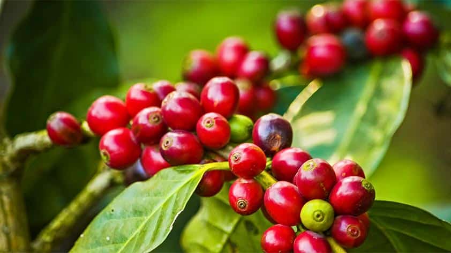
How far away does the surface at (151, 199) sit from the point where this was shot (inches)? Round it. The surface at (151, 199) sits about 13 inches away.
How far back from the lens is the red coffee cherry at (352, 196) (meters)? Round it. Maybe 0.30 meters.
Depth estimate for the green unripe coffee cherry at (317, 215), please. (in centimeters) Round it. That's 30 centimeters.
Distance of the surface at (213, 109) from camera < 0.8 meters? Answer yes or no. yes
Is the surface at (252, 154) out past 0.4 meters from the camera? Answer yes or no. no
